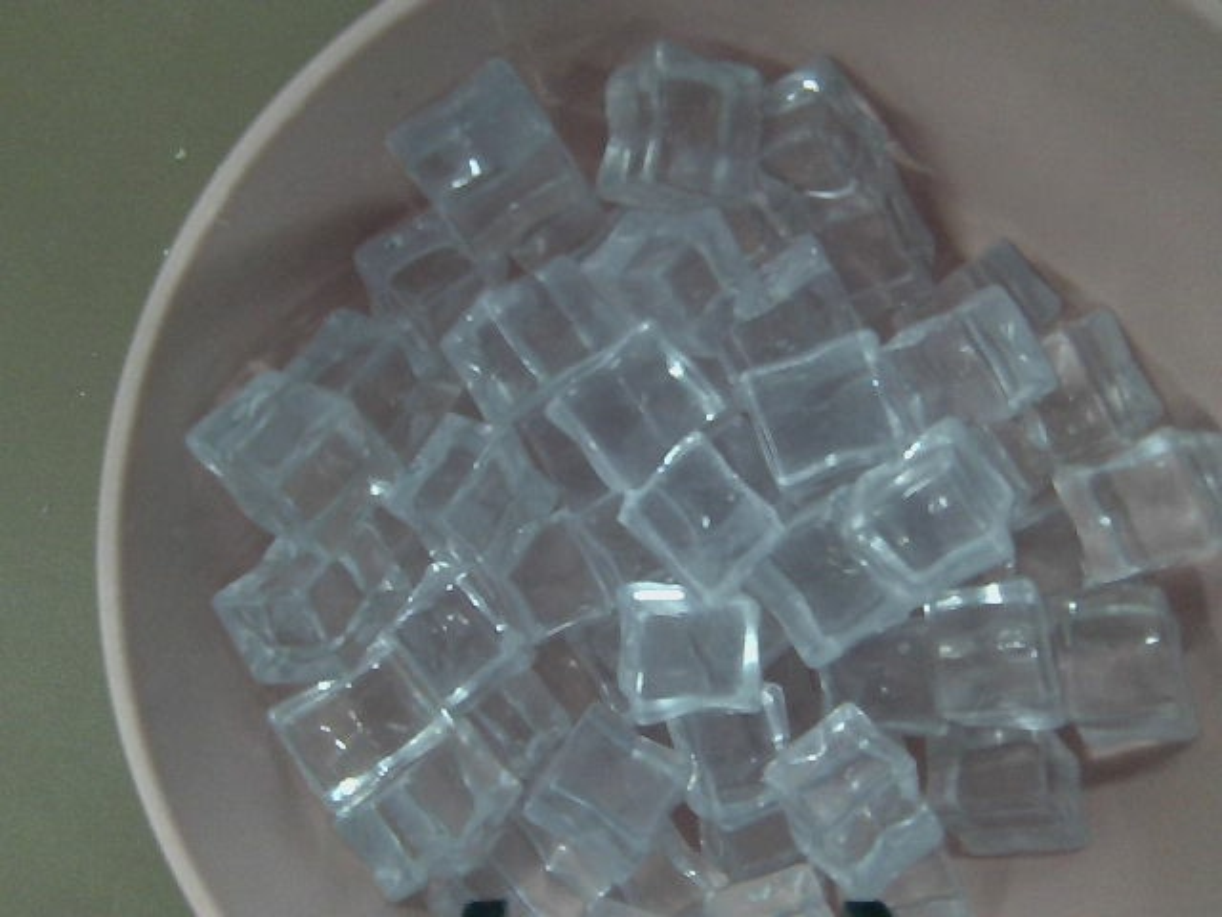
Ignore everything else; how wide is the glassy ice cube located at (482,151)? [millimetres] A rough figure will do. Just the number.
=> 23
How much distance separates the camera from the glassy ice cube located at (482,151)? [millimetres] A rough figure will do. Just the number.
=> 146
